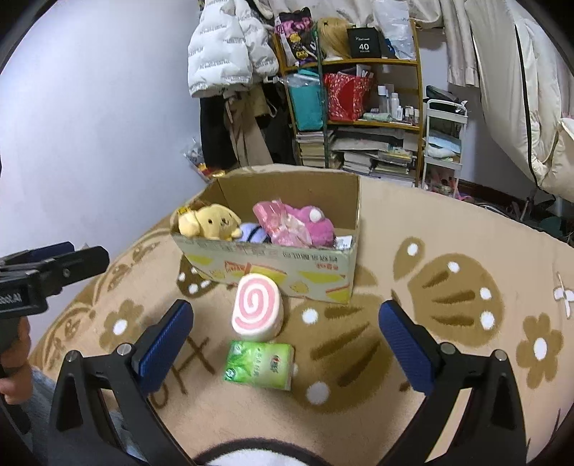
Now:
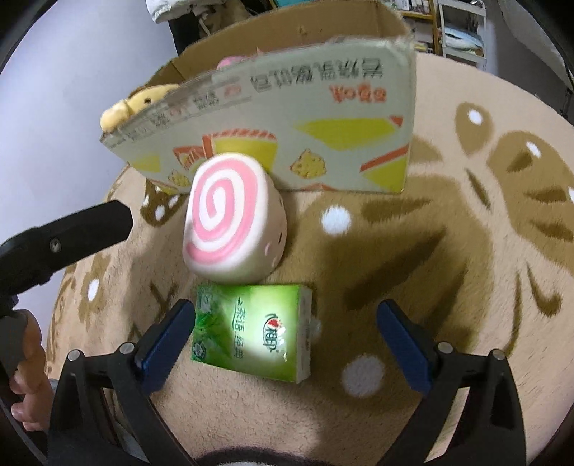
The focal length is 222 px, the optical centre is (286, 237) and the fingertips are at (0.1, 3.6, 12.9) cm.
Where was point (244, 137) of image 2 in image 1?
[270, 270]
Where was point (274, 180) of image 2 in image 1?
[280, 290]
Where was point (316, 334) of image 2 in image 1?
[294, 370]
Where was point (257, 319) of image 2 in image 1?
[268, 358]
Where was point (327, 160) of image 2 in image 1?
[309, 286]
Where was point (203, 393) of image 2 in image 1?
[222, 402]
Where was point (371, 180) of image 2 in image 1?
[331, 297]
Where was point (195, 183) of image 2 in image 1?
[240, 286]
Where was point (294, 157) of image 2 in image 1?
[293, 282]
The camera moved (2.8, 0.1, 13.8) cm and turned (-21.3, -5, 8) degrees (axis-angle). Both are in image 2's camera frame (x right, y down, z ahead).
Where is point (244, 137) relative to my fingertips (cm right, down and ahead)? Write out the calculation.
In image 1: (270, 270)
Lens distortion: too large to triangulate
Depth ~ 12.0 cm
Right of the camera ~ -2.5 cm
Down from the camera ~ -6.0 cm
Offset = (right, down, depth) - fingertips = (-2.5, -6.0, 12.0) - (0.1, 3.6, 12.9) = (-2.6, -9.6, -0.9) cm
Would the fingertips close on that exact spot? no
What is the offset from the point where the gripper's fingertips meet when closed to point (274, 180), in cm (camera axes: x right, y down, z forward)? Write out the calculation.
In image 1: (280, 290)
Lens distortion: small
Corrected for the turn = (280, 290) rotated by (21.3, 5, -8) degrees = (301, 205)
Parallax in x = 301 - 274 = 27 px
Pixels from centre = 301 - 286 = 15 px
Depth = (focal length * move right - pixels from centre * move ahead) / parallax = (222 * 2.8 - 15 * 13.8) / 27 = (621.6 - 207) / 27 = 414.6 / 27 = 15.4 cm
Right of the camera = (x - centre x) * depth / focal length = (274 - 286) * 15.4 / 222 = -0.8 cm
Down from the camera = (y - centre y) * depth / focal length = (180 - 237) * 15.4 / 222 = -4.0 cm
Offset = (right, down, depth) - fingertips = (-0.8, -4.0, 15.4) - (0.1, 3.6, 12.9) = (-0.9, -7.6, 2.5) cm
Would the fingertips close on that exact spot? no
